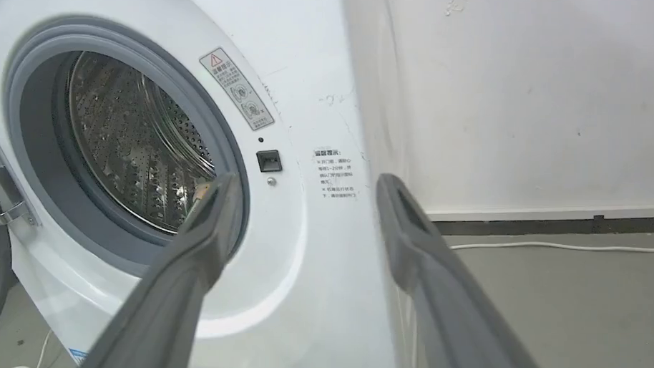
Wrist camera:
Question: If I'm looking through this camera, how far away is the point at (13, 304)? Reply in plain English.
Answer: I'd say 995 mm.

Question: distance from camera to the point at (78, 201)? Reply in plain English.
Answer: The depth is 489 mm.

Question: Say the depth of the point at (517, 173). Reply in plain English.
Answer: About 814 mm from the camera.

